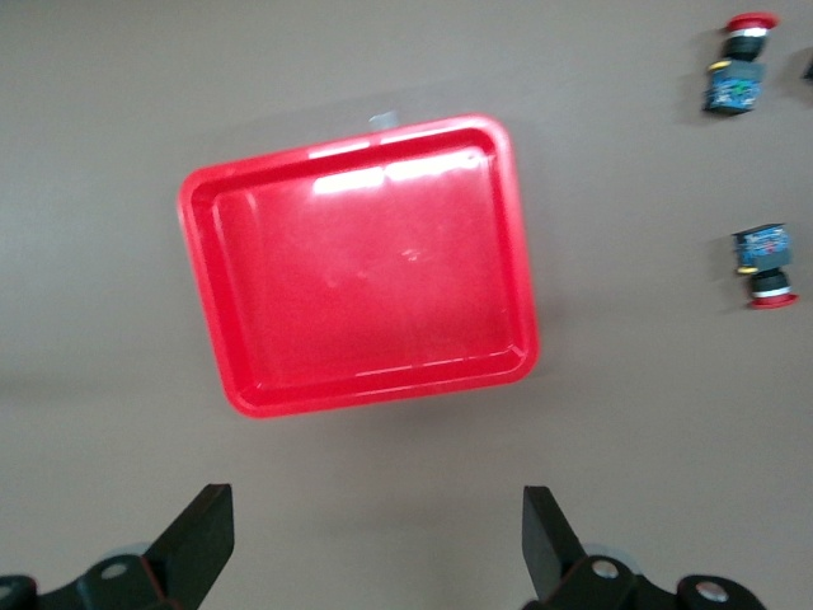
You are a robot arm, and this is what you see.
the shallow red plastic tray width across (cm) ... 33
